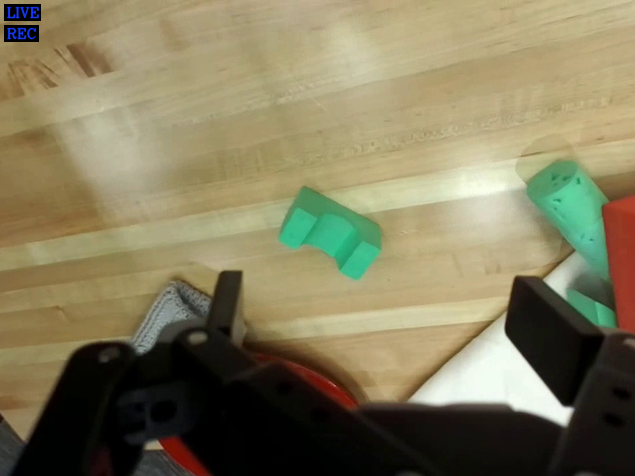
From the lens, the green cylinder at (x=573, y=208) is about 34.5cm away.
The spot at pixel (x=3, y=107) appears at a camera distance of 38.6cm.
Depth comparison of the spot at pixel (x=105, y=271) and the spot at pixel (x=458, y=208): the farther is the spot at pixel (x=105, y=271).
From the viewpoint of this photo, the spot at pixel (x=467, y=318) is 45.0cm away.
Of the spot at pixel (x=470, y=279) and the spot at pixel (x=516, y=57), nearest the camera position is the spot at pixel (x=516, y=57).
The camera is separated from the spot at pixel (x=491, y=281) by 42.8cm.
